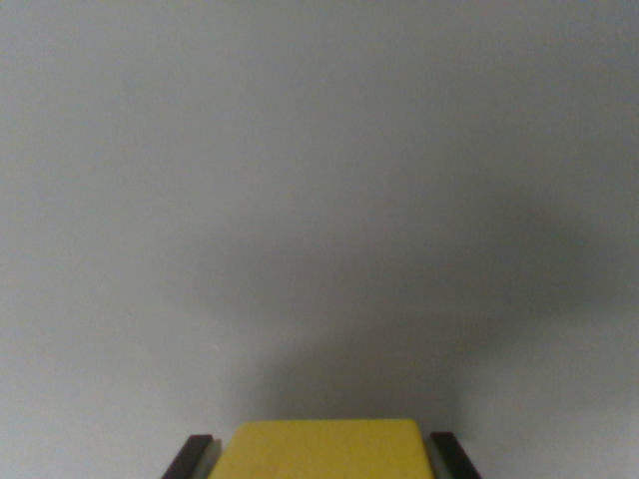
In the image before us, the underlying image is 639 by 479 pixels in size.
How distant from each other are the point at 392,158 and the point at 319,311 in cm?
4.3

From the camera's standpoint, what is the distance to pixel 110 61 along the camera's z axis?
15.5 centimetres

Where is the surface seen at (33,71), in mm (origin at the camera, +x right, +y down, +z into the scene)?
(-74, -44, 156)

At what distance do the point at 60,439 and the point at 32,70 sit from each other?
96 millimetres

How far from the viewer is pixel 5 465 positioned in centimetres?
16.4

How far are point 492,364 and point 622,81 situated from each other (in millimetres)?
74

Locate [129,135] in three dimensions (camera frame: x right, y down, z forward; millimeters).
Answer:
(-49, -28, 155)

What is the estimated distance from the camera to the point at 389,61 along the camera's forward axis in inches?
5.86

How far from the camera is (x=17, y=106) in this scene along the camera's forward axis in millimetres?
157

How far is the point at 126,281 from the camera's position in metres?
0.158

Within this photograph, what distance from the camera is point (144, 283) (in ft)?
0.517

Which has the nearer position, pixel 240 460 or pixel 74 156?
pixel 240 460

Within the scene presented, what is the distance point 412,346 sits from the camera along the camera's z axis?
0.153 m

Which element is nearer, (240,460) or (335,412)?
(240,460)

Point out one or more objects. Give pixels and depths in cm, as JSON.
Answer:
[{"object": "yellow cube", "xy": [324, 449], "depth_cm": 13.2}]

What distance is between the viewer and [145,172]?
0.156m

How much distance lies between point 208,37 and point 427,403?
106 mm
